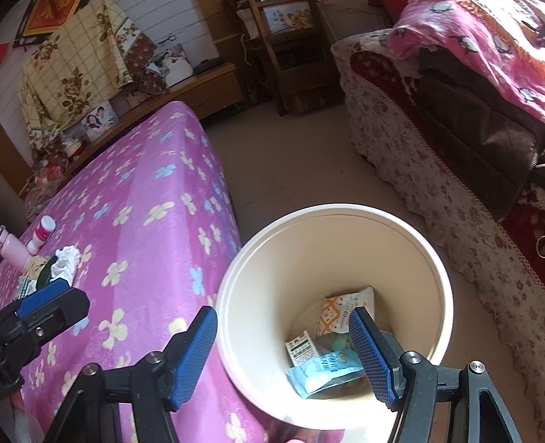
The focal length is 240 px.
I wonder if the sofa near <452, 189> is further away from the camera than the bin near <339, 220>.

yes

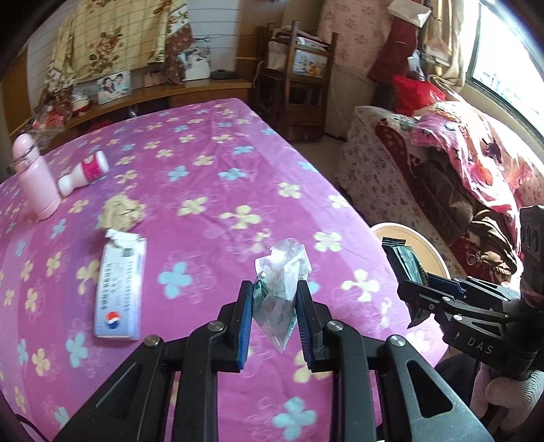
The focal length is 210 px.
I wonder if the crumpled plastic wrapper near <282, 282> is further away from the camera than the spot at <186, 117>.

no

